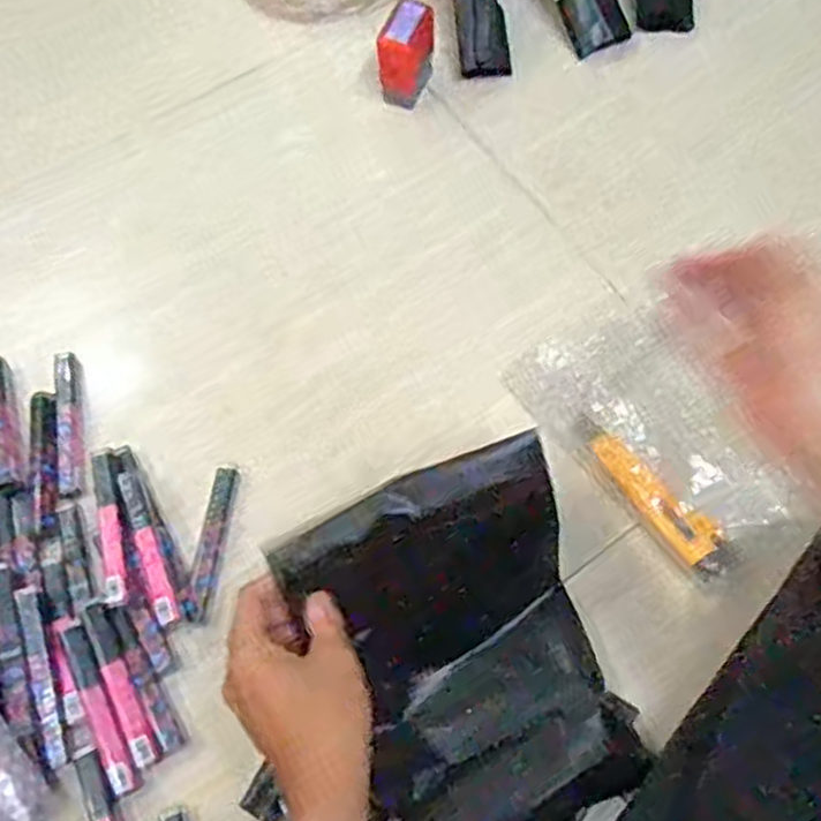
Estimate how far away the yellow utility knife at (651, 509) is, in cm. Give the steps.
Edges: (577, 424), (722, 569)
Real span across the line of sight ≈ 16.5 cm
Span in pixels = √((722 - 577)² + (569 - 424)²) = 205 px
Focal length ≈ 860 px
Depth = focal length × real span / span in pixels = 860 × 16.5 / 205 = 69.2 cm
